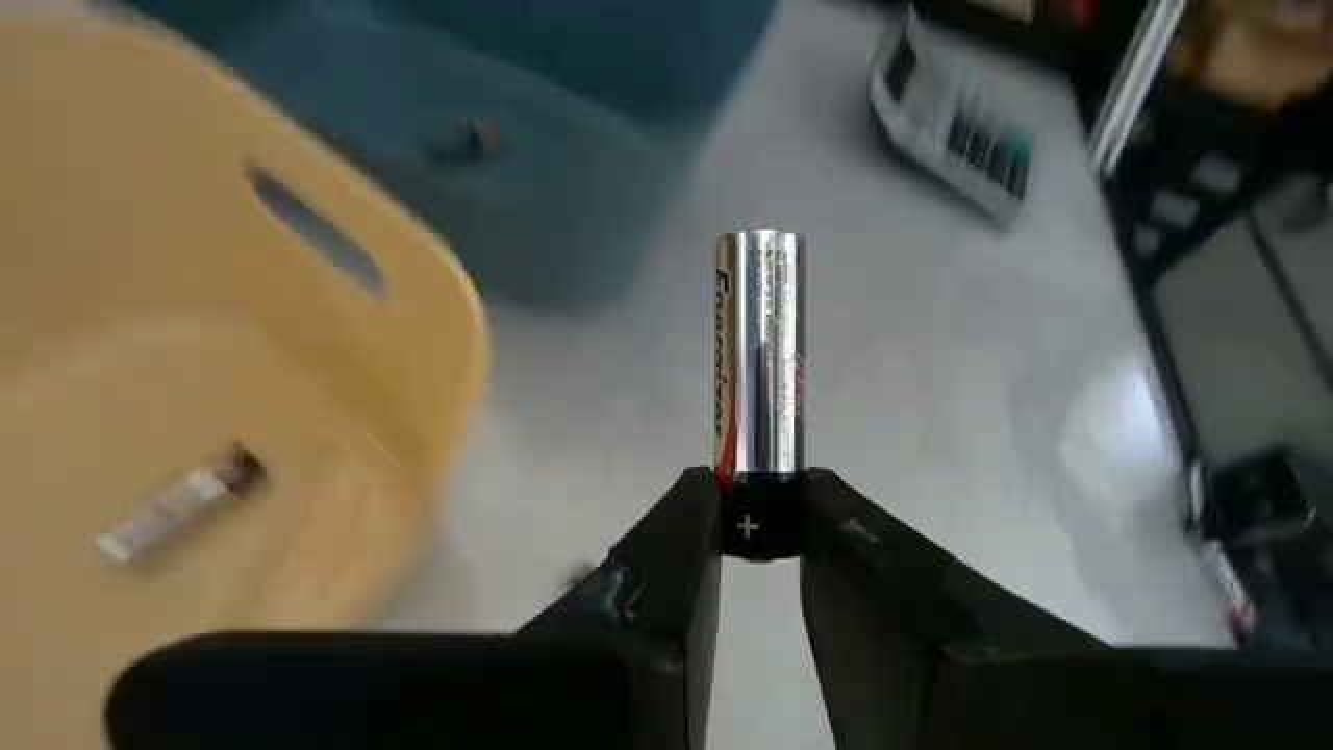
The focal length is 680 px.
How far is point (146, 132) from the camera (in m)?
0.22
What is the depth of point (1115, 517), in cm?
36.1
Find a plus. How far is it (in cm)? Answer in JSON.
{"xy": [744, 528], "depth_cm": 10.2}
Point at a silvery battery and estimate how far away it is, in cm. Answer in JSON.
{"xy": [755, 365], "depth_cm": 11.0}
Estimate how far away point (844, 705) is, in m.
0.08
